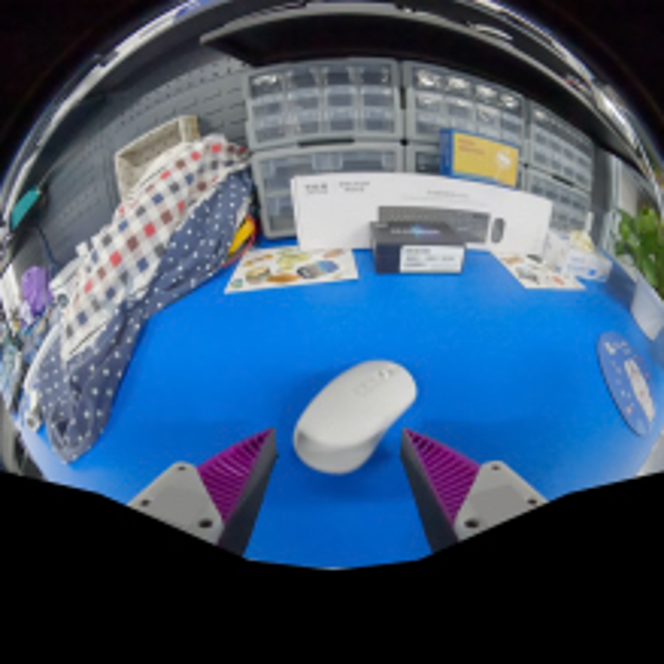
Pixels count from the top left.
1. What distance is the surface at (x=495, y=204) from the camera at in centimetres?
Approximately 38 cm.
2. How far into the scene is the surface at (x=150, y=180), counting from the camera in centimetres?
Approximately 35 cm.
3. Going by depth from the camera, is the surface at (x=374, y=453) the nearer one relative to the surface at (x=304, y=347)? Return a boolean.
True
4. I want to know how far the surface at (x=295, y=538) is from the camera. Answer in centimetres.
Approximately 15 cm.
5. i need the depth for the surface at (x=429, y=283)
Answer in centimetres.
Approximately 37 cm.
